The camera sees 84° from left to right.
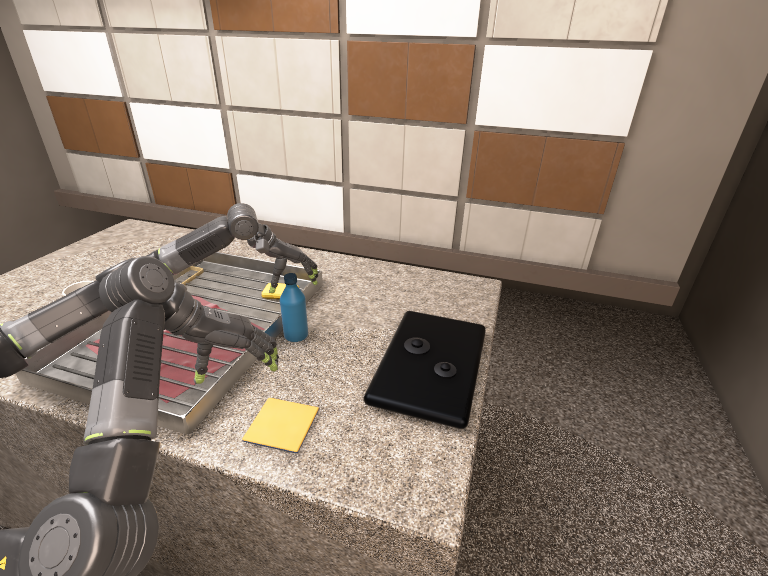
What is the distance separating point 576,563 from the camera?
146.3cm

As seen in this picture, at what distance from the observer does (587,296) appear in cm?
290.7

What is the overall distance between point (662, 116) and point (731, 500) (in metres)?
1.499

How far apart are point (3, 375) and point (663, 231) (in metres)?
1.867

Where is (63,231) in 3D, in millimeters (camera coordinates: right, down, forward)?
(-2152, -379, 2869)

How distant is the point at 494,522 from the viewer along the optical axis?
1.580 metres

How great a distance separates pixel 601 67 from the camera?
4.227ft

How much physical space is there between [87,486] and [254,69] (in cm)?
156.9

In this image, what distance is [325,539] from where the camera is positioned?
2.846 feet

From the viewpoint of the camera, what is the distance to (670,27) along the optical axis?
1.207m

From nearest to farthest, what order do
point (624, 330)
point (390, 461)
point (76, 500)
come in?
point (76, 500) → point (390, 461) → point (624, 330)

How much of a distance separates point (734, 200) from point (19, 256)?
419.5 centimetres

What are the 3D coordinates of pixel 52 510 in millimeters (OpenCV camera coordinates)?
(-337, 226, 434)

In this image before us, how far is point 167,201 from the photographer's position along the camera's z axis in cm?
205.8

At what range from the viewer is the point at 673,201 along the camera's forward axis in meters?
1.415

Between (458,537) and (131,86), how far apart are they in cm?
205.9

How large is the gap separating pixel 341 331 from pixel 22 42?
2003 mm

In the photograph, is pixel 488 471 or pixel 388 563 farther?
pixel 488 471

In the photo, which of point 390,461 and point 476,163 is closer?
point 390,461

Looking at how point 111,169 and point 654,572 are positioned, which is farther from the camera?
point 111,169

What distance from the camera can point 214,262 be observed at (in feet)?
5.264

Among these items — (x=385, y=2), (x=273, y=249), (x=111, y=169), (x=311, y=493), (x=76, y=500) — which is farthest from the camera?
(x=111, y=169)

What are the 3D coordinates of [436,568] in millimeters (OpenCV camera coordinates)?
(98, 522, 794)
